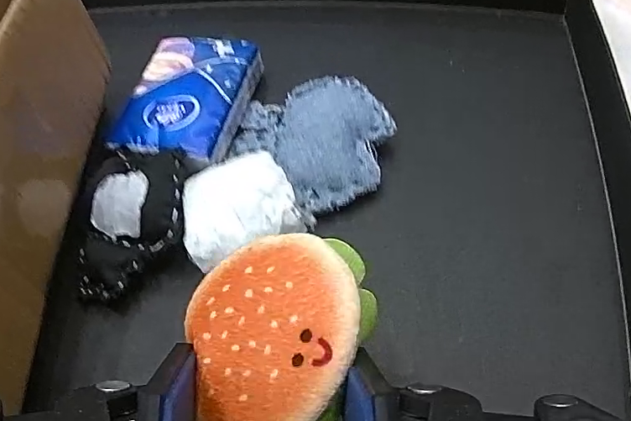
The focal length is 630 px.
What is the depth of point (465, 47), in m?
0.278
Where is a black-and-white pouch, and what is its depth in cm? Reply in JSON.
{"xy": [125, 227], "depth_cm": 22.7}
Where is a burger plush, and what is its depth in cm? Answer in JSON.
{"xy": [276, 340], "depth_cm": 12.5}
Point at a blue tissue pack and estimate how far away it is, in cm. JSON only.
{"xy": [192, 101], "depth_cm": 25.0}
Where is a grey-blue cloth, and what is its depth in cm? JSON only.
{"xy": [331, 143], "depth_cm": 23.7}
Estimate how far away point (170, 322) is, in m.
0.222
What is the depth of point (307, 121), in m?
0.244
